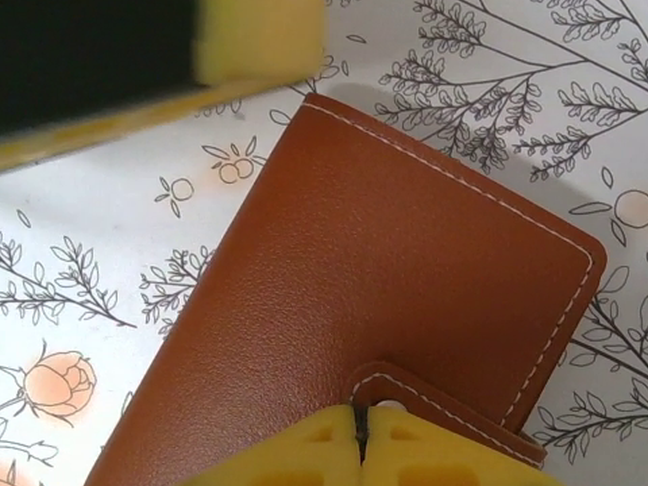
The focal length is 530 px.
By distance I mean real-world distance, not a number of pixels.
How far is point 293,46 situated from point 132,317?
3.44 inches

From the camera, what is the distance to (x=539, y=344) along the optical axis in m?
0.104

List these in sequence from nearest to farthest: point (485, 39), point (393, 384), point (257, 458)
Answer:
1. point (257, 458)
2. point (393, 384)
3. point (485, 39)

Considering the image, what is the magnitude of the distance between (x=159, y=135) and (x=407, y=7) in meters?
0.070

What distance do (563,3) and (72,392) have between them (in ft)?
0.506

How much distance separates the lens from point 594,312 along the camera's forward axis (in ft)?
0.379

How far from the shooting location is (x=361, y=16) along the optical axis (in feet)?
0.428

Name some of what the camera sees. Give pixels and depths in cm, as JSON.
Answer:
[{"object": "card holder", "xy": [377, 315], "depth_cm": 10.7}]

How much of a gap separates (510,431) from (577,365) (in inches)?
1.01

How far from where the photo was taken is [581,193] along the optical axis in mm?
118

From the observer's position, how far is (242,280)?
0.370 ft

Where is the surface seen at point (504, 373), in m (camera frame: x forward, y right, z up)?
(0.104, 0.036, -0.026)

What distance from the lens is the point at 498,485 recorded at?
0.210ft

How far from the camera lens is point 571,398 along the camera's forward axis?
11.5 cm

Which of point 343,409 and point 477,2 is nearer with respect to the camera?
point 343,409

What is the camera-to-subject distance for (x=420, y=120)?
12.6cm

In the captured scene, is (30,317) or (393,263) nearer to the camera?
(393,263)

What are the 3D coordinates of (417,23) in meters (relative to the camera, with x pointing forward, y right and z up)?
(0.128, 0.023, 0.054)
